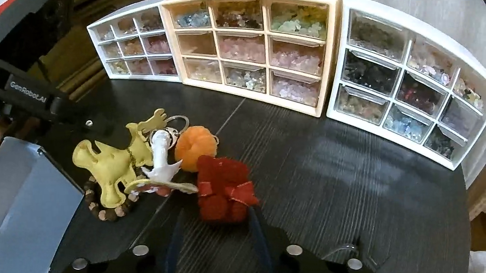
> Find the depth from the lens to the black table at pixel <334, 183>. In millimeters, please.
142 millimeters.
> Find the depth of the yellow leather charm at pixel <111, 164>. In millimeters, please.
151 millimeters.
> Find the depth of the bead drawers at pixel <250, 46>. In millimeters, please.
179 millimeters.
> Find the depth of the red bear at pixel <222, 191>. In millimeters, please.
123 millimeters.
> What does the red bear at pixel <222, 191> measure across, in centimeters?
3.5 centimeters.
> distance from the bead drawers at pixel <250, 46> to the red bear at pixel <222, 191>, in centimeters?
14.3 centimeters.
